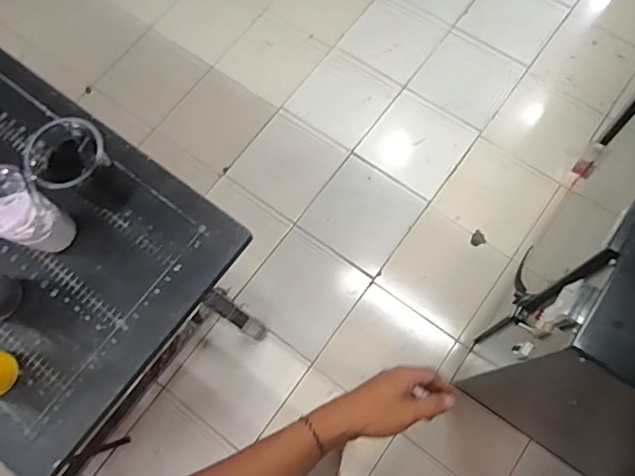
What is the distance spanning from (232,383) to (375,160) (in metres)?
0.79

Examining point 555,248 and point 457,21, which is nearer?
point 555,248

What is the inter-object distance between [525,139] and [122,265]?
4.256 ft

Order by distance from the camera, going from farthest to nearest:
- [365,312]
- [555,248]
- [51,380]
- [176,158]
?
1. [176,158]
2. [365,312]
3. [555,248]
4. [51,380]

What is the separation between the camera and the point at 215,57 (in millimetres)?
1705

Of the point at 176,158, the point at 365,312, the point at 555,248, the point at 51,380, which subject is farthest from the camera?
the point at 176,158

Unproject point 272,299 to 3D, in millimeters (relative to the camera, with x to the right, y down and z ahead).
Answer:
(-127, 178, 1461)

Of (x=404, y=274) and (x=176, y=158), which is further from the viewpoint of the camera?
(x=176, y=158)

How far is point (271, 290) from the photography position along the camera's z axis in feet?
4.81

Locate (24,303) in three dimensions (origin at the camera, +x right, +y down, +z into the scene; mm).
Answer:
(-383, 87, 682)

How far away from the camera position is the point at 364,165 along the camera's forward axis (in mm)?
1559

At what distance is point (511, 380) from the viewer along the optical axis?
4.098 ft

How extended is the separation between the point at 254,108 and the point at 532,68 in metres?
0.93

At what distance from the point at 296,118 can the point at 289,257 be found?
48.0 cm

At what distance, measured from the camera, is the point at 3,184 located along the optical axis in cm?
63.4

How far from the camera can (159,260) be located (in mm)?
678

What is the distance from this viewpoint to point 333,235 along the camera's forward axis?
4.939 ft

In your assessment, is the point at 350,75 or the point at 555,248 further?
the point at 350,75

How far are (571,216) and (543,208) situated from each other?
0.508 feet

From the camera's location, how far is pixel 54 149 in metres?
0.64

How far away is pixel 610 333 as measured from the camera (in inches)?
19.00

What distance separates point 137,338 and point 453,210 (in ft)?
3.57

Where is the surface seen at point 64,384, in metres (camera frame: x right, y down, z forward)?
(-0.310, 0.182, 0.637)
